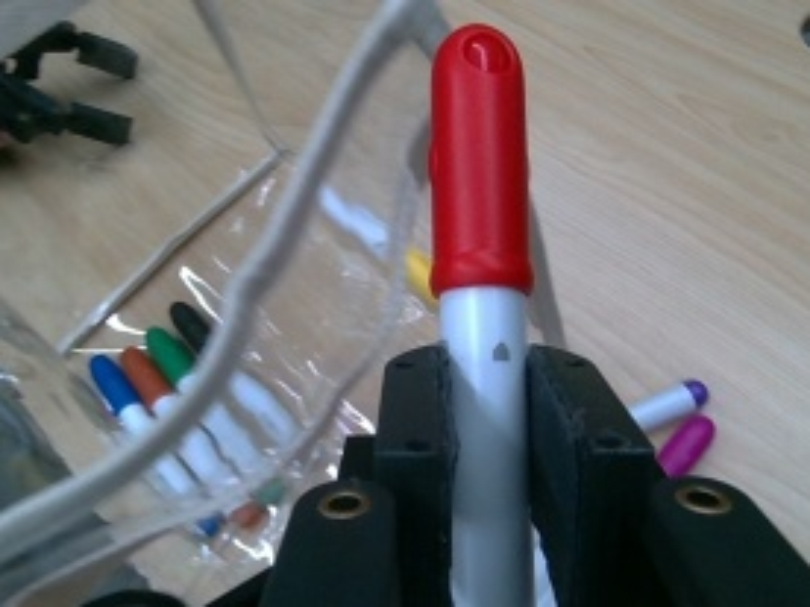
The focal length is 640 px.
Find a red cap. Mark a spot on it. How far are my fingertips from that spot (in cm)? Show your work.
Where the fingertips would meet: pixel (480, 400), depth ≈ 11.2 cm
Red cap: pixel (479, 162), depth ≈ 11.4 cm
Ahead = object depth − fingertip depth = 11.4 − 11.2 = 0.2 cm
Right of the fingertips ≈ 0.0 cm
Down from the fingertips ≈ -4.3 cm
Total distance = √(ahead² + right² + down²) = √(0.2² + 0.0² + (-4.3)²) = 4.3 cm
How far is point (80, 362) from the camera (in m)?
0.383
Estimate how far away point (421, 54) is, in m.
0.159
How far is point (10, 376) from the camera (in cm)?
38.8
